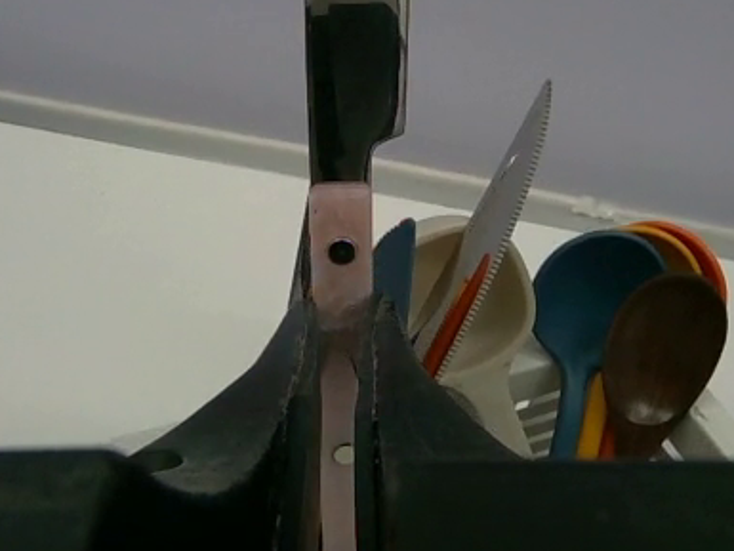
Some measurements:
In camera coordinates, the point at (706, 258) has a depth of 21.6 centimeters.
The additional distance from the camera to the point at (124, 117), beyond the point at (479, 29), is 10.1 centimeters.
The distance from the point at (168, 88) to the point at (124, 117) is 4.4 centimeters.
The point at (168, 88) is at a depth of 53.3 centimeters.
